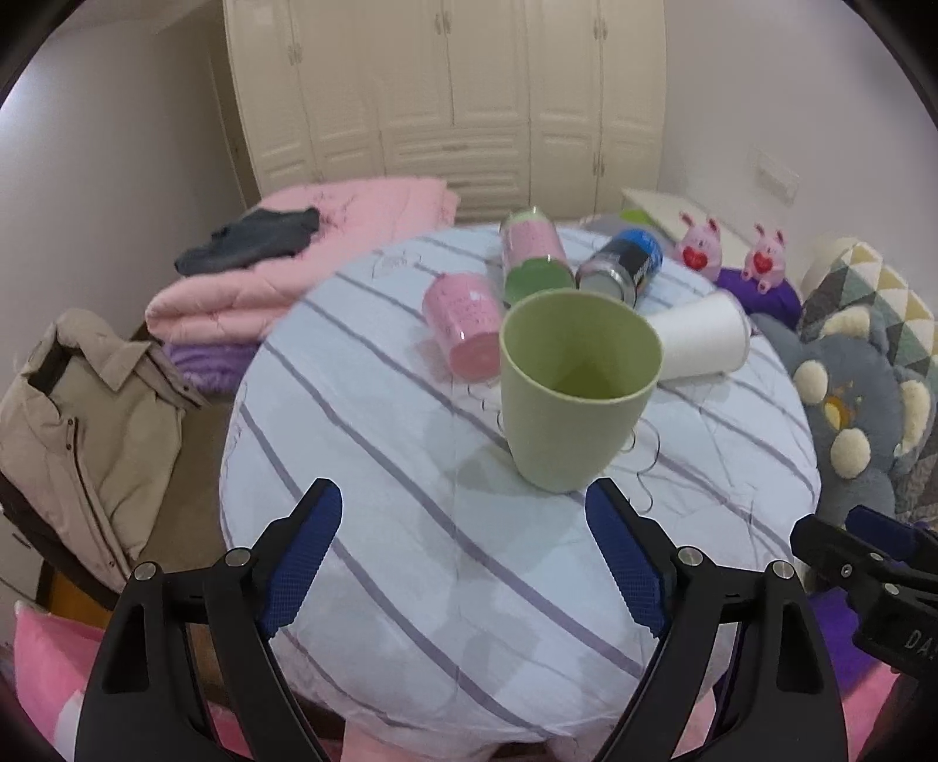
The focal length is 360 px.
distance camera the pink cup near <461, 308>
262 millimeters

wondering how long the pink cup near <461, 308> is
89 millimeters

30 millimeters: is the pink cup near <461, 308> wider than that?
yes

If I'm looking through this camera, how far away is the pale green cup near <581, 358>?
207 millimeters

